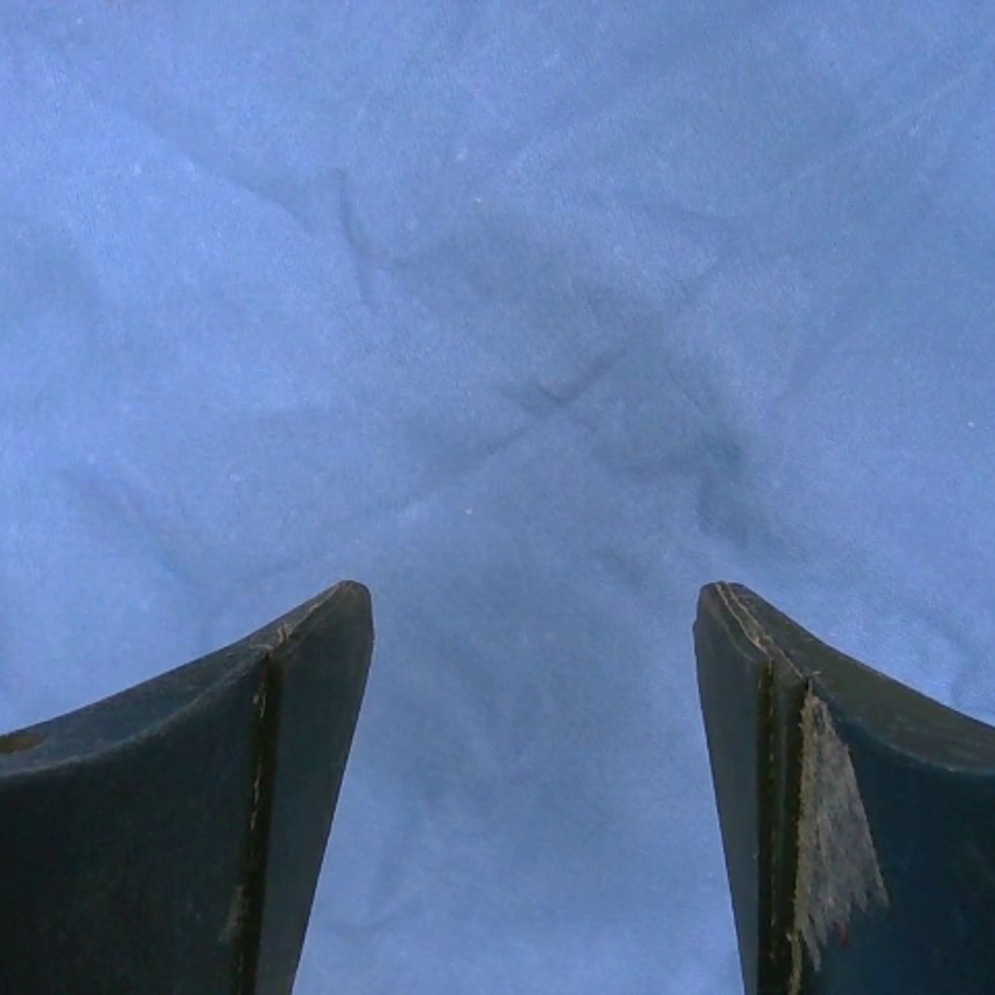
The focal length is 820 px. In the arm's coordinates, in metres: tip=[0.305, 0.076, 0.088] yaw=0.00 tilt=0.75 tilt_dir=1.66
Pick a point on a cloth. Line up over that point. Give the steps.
Cloth: pixel (535, 320)
Where the gripper would land: (557, 537)
Offset right in the image ≈ -0.005 m
Offset up in the image ≈ 0.056 m
Image right, in the arm's axes = (cos(yaw), sin(yaw)) = (cos(0.00), sin(0.00)) = (1.000, 0.000)
Image up, in the arm's axes = (-sin(yaw), cos(yaw)) = (0.000, 1.000)
Move = offset right × image right + offset up × image up = -0.005 × (1.000, 0.000) + 0.056 × (0.000, 1.000) = (-0.005, 0.056) m
Target = tip + move = (0.305, 0.076) + (-0.005, 0.056) = (0.300, 0.132) m
Distance to move = √((-0.005)² + 0.056²) = 0.056 m
Already lined up (within 0.02 m)? 0.056 ≥ 0.02, so no
